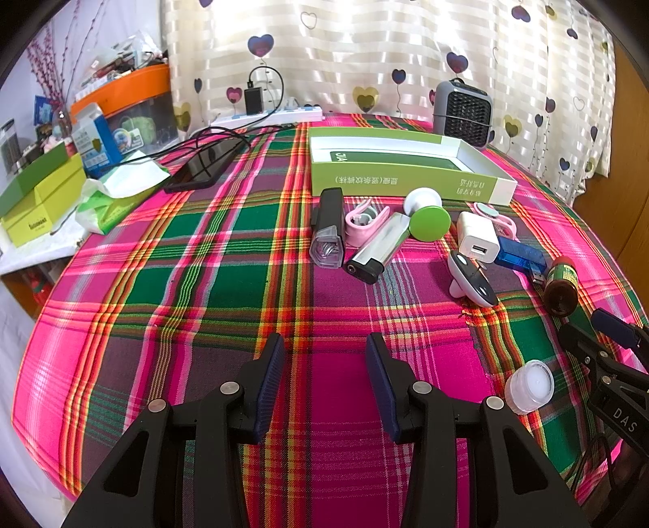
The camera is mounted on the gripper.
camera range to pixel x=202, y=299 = 14.7 centimeters
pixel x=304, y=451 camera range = 9.0 centimeters
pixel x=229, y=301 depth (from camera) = 14.7 centimeters
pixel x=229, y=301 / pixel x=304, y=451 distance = 9.8 centimeters
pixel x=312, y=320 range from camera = 13.8 centimeters
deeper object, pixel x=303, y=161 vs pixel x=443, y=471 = Pixel x=303, y=161
